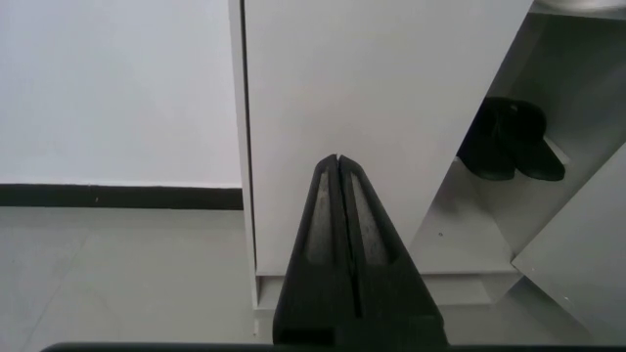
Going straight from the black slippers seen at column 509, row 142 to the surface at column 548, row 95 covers 10.2 cm.
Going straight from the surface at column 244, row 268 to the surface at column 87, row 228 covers 26.4 cm.
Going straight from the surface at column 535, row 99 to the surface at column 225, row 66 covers 38.9 cm.
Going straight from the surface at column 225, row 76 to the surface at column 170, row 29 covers 7.8 cm.
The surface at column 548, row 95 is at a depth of 37.8 cm.
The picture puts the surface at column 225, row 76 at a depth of 40.6 cm.
